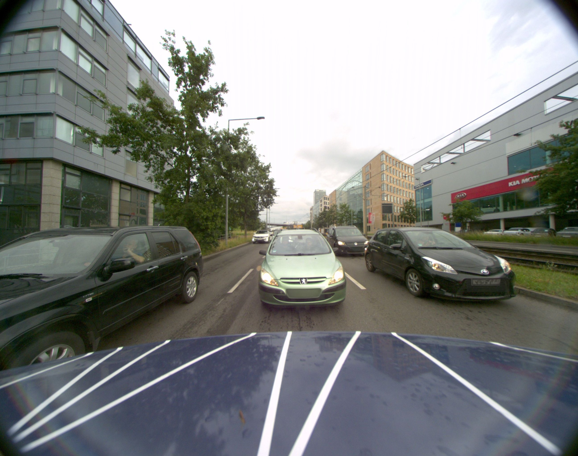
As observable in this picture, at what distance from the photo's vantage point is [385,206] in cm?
4575

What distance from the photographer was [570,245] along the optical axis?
17471mm

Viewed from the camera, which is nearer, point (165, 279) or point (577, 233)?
point (165, 279)

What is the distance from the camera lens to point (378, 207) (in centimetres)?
7272

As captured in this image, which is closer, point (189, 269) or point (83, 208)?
point (189, 269)

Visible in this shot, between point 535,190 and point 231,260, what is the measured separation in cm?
2582

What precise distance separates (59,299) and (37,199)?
21748 mm

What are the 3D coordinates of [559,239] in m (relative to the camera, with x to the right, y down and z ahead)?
(24.66, 0.86, 18.56)

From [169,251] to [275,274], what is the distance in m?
2.10

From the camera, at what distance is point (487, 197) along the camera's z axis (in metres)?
35.3

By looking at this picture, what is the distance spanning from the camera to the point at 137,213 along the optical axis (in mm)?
23358

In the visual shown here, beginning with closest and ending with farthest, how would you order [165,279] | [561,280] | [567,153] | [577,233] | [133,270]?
1. [133,270]
2. [165,279]
3. [561,280]
4. [567,153]
5. [577,233]

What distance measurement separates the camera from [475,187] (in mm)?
37039

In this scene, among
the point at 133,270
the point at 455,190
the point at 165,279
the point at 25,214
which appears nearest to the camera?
the point at 133,270

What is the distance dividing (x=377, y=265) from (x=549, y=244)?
25.0 meters

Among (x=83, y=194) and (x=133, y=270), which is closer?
(x=133, y=270)

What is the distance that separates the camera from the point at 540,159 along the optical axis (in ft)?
61.0

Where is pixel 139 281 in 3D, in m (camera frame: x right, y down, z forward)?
(-2.18, 0.75, 2.93)

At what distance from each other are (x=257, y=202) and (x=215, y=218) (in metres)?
13.4

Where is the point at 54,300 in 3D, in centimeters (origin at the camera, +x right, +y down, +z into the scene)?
(-235, 70, 203)

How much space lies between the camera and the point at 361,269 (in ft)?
25.6

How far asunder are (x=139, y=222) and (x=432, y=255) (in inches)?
1120

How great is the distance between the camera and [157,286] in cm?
329
